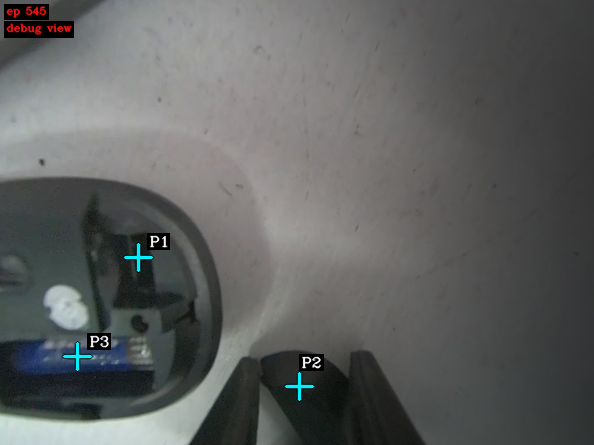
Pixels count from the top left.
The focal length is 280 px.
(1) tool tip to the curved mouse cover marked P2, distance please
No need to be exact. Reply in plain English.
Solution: The distance from the fingertips to the curved mouse cover marked P2 is 0.01m.
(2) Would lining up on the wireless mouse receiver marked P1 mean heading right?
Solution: Nope
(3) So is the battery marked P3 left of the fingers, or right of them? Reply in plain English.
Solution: To bring the tool in line with the battery marked P3, nudge it left.
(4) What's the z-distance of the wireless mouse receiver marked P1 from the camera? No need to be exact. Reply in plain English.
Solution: The range from the camera to the wireless mouse receiver marked P1 is 0.08m.
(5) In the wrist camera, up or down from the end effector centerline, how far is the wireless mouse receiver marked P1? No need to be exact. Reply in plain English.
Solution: To line the gripper up with the wireless mouse receiver marked P1 in its own frame, it must move 0.04m up.
